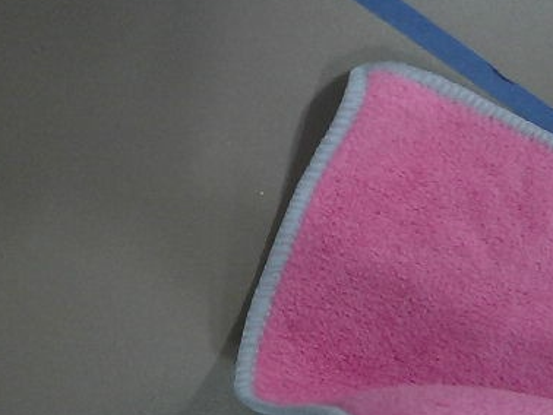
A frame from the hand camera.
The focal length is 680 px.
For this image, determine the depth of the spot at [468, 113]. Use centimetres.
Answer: around 24.3 centimetres
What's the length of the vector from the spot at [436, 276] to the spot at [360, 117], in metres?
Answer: around 0.070 metres
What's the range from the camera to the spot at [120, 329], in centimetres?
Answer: around 21.7 centimetres
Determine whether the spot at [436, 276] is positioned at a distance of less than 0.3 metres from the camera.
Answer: yep
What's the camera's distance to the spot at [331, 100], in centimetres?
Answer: around 23.1 centimetres
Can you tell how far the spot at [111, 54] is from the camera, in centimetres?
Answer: around 20.7 centimetres
